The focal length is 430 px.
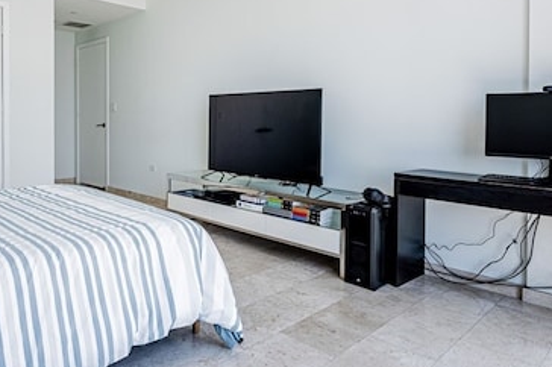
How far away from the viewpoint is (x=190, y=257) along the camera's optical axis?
1848 millimetres

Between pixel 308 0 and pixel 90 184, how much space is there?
13.4 feet

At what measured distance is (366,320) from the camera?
245 centimetres

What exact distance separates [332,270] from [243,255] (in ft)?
2.16

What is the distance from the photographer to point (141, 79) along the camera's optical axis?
4.91m

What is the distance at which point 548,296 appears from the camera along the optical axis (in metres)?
2.81

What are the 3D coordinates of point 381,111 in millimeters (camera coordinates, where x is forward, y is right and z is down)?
(3259, 730, -539)

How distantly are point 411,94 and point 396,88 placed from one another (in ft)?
0.37

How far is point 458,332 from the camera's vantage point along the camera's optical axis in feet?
7.91

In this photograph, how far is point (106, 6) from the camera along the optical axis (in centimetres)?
452

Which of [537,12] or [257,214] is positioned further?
[257,214]

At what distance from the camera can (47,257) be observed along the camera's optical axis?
1379mm

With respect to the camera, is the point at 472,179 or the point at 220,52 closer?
the point at 472,179

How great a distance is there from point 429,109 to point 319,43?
3.31ft

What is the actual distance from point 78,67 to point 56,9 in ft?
4.18

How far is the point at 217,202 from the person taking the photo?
3.70 metres

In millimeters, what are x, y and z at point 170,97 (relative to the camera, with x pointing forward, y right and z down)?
(4637, -1205, -973)

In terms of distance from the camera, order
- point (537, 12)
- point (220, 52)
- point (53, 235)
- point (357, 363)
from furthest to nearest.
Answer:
point (220, 52)
point (537, 12)
point (357, 363)
point (53, 235)

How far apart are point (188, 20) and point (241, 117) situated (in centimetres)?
150

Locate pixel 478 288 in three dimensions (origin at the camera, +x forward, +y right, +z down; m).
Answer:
(3.02, 1.19, 0.62)

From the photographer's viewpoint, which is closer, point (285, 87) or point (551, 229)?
point (551, 229)

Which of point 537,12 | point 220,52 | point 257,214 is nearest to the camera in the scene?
point 537,12

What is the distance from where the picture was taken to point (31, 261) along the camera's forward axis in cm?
133
